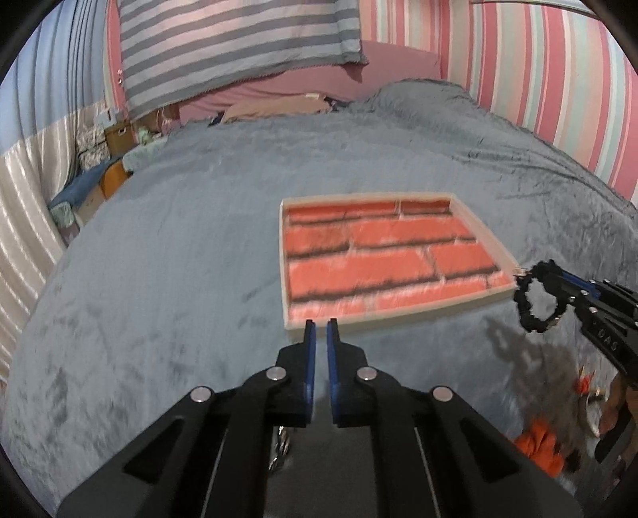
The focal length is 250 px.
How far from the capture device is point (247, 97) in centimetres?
136.1

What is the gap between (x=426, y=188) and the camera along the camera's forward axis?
51.7cm

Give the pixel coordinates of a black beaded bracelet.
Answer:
[536, 301]

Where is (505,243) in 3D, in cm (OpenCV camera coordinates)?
(34.6, -3.4, 36.4)

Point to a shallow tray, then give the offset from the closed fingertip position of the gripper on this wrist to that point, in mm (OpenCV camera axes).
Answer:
(475, 301), offset (184, 13, 117)

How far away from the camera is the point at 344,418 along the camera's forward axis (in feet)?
0.20

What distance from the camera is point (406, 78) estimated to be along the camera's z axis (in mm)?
1303

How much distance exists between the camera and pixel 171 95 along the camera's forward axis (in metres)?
1.19

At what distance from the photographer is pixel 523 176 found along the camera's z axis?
479mm

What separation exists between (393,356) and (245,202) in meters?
0.40

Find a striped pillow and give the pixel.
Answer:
(239, 44)

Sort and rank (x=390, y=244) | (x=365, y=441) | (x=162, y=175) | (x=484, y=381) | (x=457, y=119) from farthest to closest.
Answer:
(x=457, y=119) > (x=162, y=175) > (x=390, y=244) > (x=484, y=381) > (x=365, y=441)

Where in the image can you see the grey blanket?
[199, 259]

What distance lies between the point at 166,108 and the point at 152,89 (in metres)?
0.21

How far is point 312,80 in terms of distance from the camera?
1.36 m

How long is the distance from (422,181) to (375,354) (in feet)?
1.53

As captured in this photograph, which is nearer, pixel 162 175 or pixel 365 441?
pixel 365 441

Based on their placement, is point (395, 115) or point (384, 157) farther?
point (395, 115)

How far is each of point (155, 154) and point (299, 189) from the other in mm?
885

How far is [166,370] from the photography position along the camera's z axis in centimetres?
21.1

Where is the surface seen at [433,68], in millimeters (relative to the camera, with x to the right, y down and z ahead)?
(896, -1517, 1332)
